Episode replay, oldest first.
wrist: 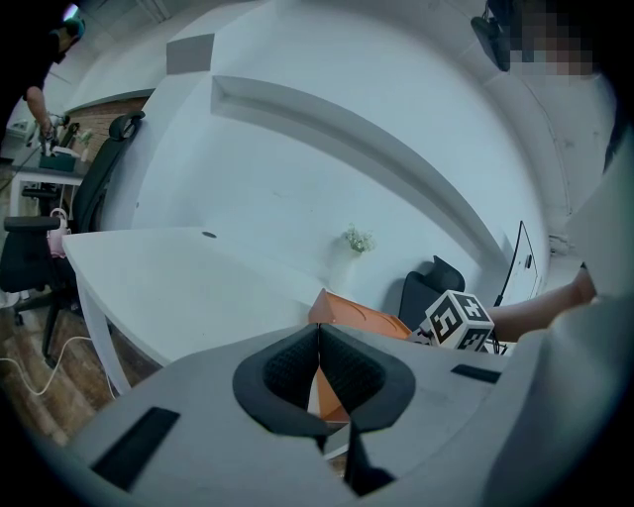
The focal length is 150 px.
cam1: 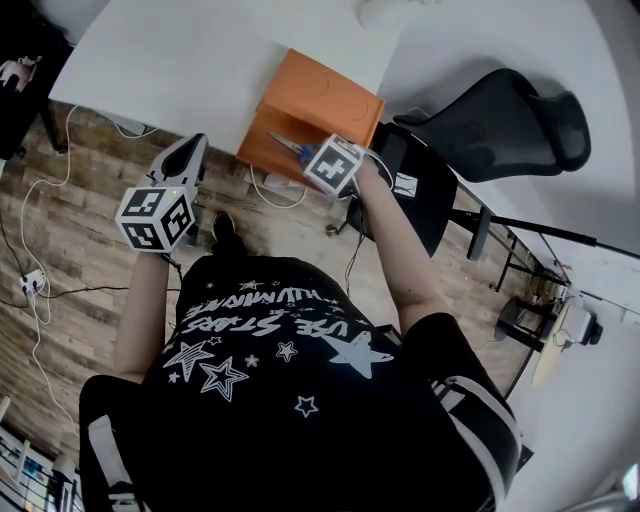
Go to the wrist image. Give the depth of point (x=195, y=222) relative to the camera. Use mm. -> That's 658 mm.
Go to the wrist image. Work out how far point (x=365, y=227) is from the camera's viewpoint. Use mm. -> The camera is 747 mm from point (x=365, y=227).
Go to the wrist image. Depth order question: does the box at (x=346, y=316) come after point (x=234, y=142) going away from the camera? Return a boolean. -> false
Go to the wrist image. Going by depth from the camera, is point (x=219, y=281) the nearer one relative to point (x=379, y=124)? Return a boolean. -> true
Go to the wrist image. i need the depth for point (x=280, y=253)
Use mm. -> Approximately 727 mm.
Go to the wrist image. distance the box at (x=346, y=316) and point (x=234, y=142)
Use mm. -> Estimated: 926 mm.
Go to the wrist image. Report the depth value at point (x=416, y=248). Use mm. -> I'd say 796 mm.
